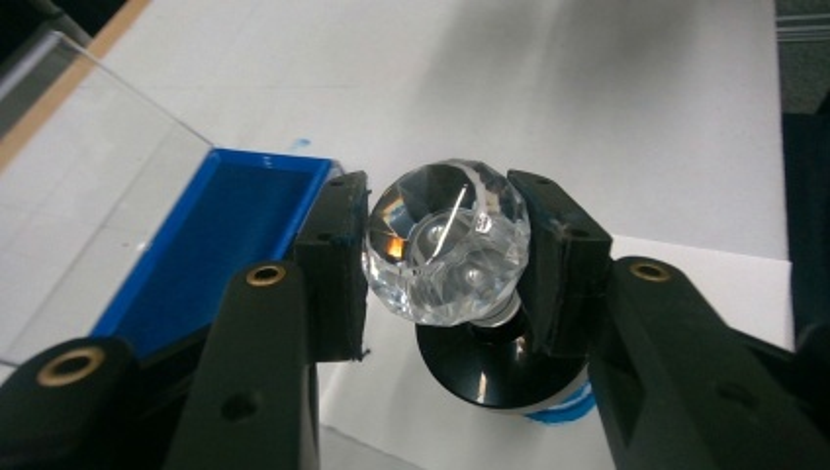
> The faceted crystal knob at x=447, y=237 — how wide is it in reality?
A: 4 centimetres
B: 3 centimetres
B
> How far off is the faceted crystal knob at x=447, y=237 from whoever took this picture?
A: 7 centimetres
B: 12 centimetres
A
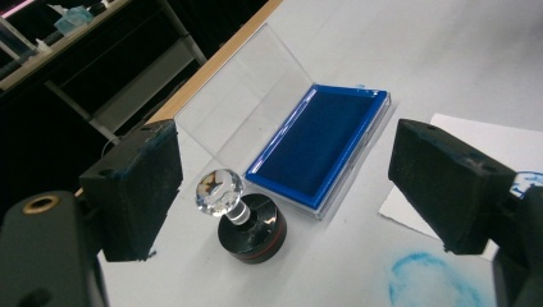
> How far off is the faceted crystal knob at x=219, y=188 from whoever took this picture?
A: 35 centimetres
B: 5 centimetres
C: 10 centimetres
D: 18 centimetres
D
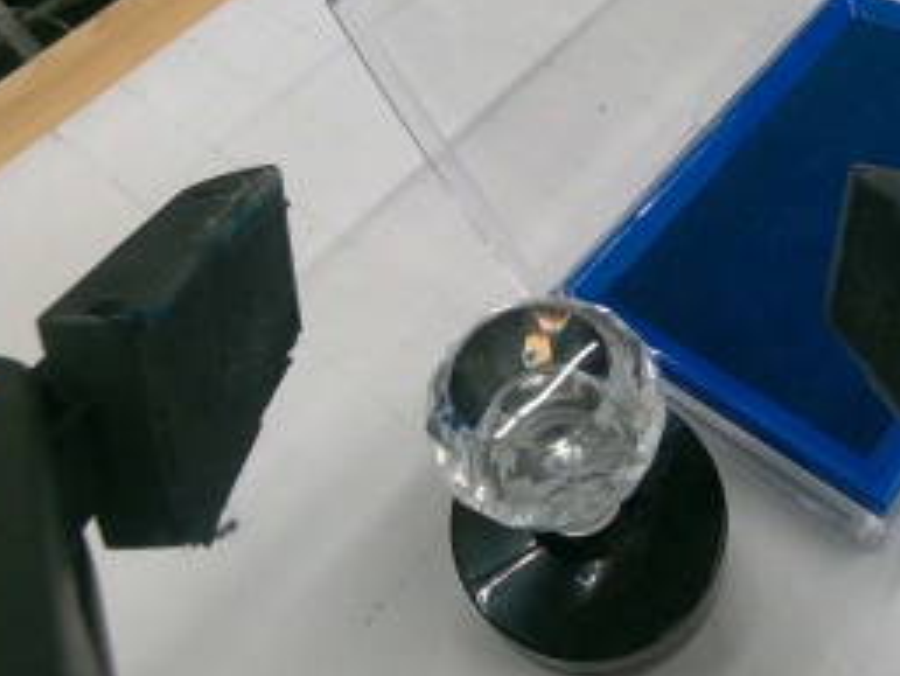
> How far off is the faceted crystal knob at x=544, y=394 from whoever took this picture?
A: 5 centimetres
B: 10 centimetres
B
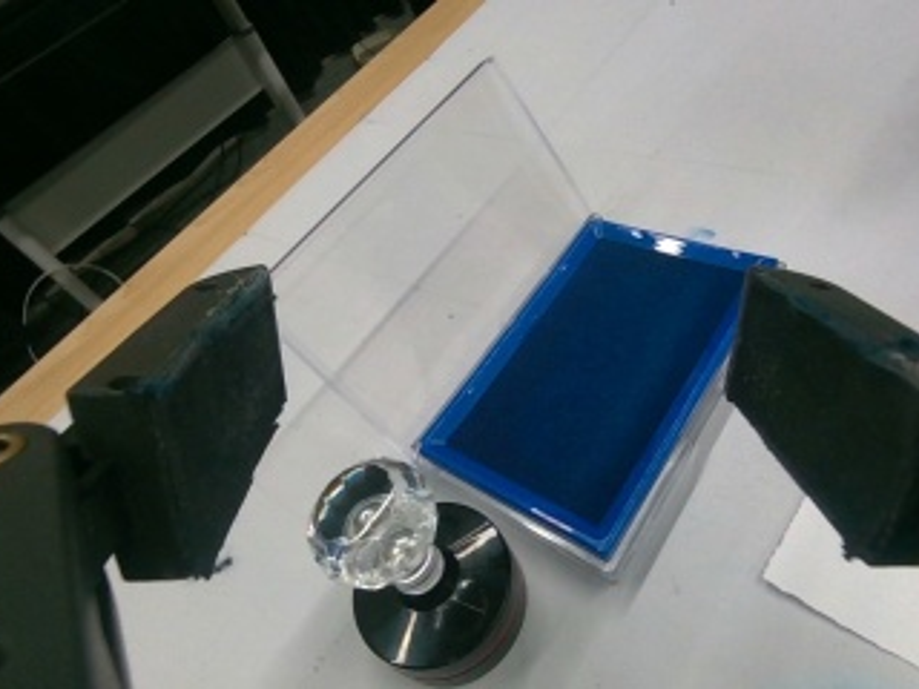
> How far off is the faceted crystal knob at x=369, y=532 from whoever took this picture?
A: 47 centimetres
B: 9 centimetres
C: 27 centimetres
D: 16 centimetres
D
